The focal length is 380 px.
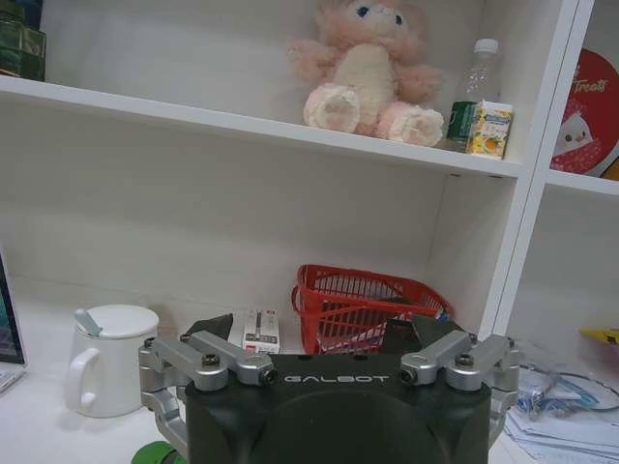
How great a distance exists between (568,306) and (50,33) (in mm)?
1123

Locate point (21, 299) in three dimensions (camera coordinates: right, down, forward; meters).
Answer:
(-0.489, 0.112, 0.647)

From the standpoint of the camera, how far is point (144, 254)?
0.74m

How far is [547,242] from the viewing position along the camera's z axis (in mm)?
751

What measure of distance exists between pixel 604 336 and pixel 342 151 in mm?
656

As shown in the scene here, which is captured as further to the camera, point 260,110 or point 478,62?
point 260,110

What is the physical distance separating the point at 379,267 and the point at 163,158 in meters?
0.46

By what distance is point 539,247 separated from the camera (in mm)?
753

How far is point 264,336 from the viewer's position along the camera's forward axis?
0.60m

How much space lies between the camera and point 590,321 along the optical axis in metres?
0.78

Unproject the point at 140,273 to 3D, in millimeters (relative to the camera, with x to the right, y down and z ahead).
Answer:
(-323, 76, 743)

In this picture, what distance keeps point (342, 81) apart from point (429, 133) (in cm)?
15.8

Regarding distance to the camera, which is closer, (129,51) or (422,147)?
(422,147)

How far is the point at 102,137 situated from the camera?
2.289 ft

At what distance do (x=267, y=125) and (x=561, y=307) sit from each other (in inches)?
28.18

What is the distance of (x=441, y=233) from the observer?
0.71 m

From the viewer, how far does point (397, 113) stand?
0.53 m

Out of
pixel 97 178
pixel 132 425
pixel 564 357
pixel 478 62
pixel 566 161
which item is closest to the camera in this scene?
pixel 132 425

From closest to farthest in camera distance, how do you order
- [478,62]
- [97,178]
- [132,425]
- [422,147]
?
1. [132,425]
2. [422,147]
3. [478,62]
4. [97,178]

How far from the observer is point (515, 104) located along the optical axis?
519mm

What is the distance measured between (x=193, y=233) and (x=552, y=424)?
646 millimetres

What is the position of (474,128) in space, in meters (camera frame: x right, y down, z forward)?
(0.242, -0.152, 0.537)
